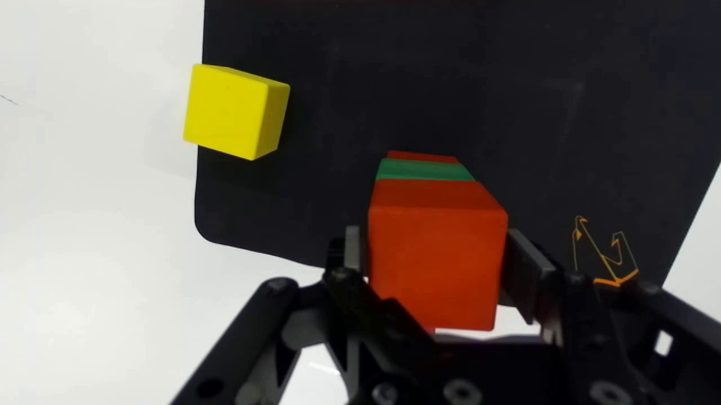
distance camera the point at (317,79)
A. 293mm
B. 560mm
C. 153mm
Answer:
A. 293mm
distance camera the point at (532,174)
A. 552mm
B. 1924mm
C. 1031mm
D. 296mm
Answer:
D. 296mm
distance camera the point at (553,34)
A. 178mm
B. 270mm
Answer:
B. 270mm
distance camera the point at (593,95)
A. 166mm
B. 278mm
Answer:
B. 278mm
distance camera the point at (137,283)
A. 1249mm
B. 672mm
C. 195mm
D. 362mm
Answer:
D. 362mm
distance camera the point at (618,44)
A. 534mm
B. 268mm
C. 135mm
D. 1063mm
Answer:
B. 268mm
